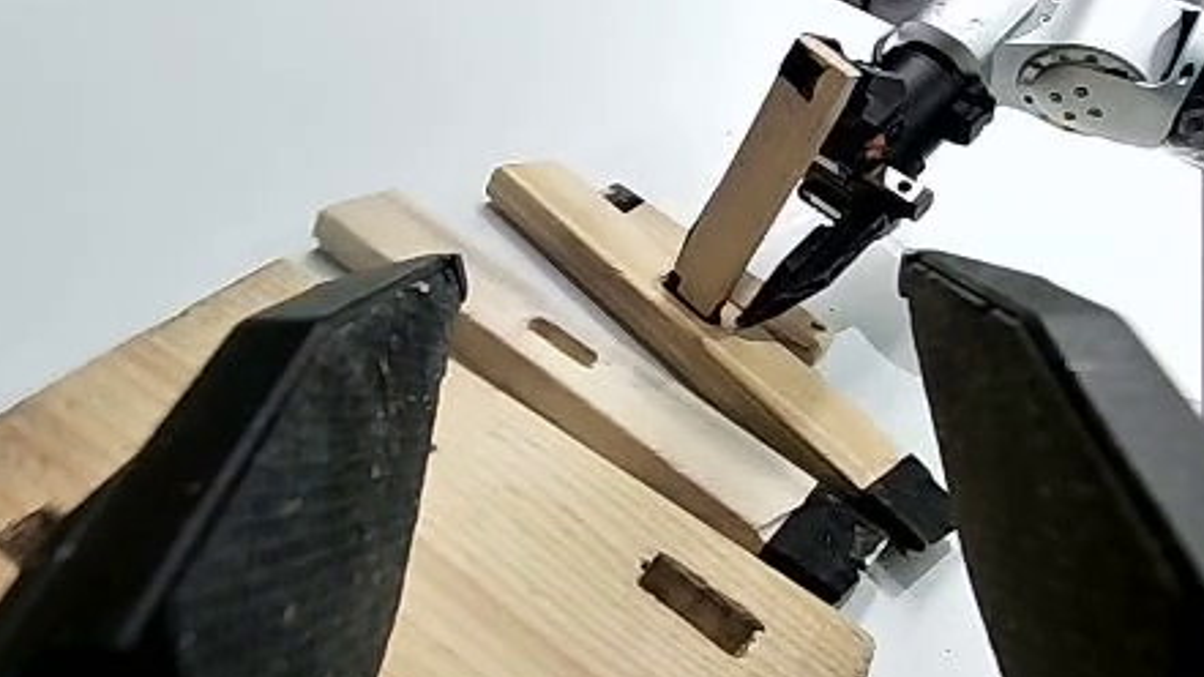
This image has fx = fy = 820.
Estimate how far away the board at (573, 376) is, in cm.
28.9
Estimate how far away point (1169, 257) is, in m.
0.544
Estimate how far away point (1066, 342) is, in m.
0.067
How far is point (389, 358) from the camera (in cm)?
8.0
